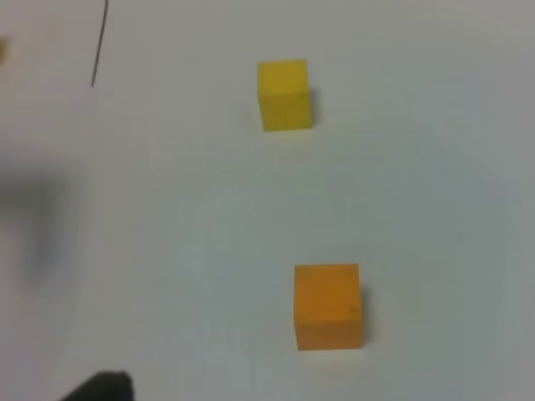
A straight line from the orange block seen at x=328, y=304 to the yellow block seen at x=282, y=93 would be 19.8 centimetres long.
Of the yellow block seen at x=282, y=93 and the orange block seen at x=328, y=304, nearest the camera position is the orange block.
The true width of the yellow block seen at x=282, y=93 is 4.1 centimetres.
